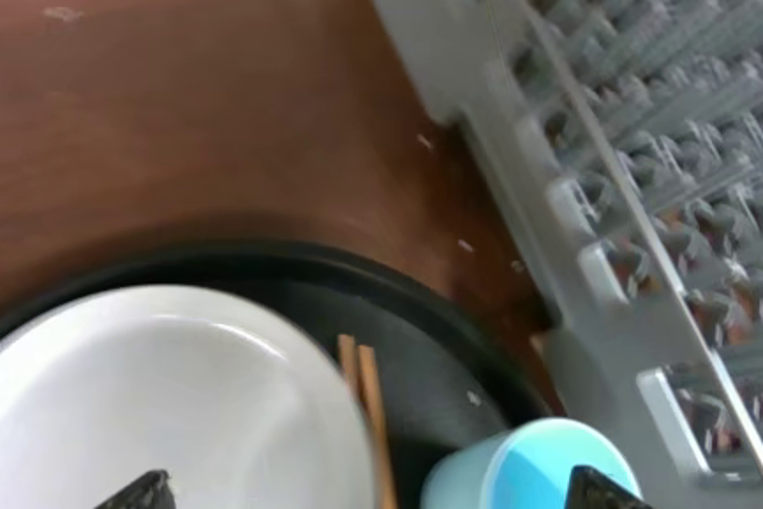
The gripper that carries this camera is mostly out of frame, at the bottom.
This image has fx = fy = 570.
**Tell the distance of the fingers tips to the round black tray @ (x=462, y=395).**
Something like 23.8 cm.

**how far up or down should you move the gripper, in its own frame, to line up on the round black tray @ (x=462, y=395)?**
You'd move 12.2 cm down.

